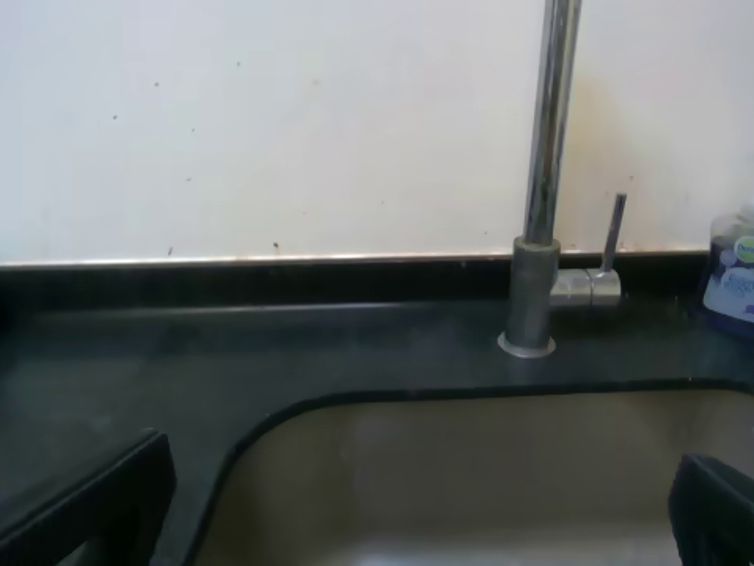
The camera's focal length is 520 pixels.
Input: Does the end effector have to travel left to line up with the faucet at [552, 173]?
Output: nope
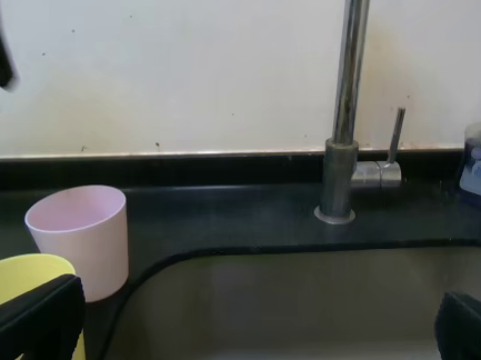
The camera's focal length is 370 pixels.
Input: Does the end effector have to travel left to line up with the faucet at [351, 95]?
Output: nope
